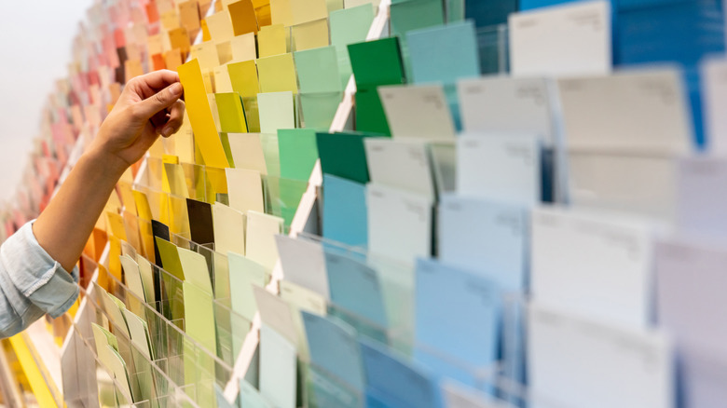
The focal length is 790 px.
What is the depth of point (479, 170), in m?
0.602
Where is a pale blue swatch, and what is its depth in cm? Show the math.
Position in the image: (456, 322)
Edge pixels: (442, 264), (472, 386)
Apparent size = sqrt((472 - 442)^2 + (386 - 264)^2) = 126 px
Actual size ≈ 9.5 cm
Distance from the camera = focal length * actual size / apparent size = 790 * 9.5 / 126 = 59.6 cm
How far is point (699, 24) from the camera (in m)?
0.530
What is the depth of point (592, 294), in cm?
54.1
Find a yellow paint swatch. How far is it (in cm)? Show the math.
Position in the image: (201, 115)
Edge pixels: (186, 62), (216, 166)
Apparent size = sqrt((216 - 186)^2 + (166 - 62)^2) = 108 px
Actual size ≈ 13.0 cm
Distance from the camera = focal length * actual size / apparent size = 790 * 13.0 / 108 = 95.1 cm
